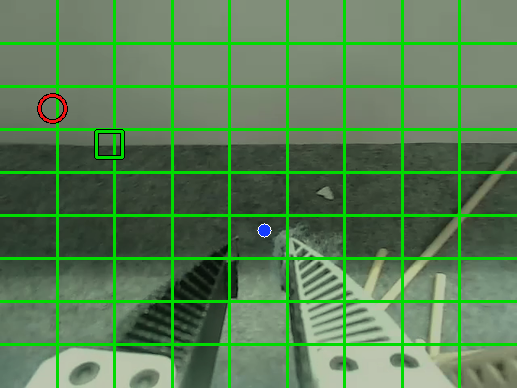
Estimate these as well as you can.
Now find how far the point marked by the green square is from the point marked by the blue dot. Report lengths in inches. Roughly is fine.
Between the point marked by the blue dot and the point marked by the green square, the distance is 6 inches.
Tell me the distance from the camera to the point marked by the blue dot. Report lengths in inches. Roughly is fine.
From the lens, the point marked by the blue dot is about 10 inches away.
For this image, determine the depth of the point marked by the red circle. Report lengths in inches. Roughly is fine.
The point marked by the red circle appears at a camera distance of 10 inches.
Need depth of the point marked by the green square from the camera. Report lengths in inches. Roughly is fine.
The range from the camera to the point marked by the green square is 11 inches.
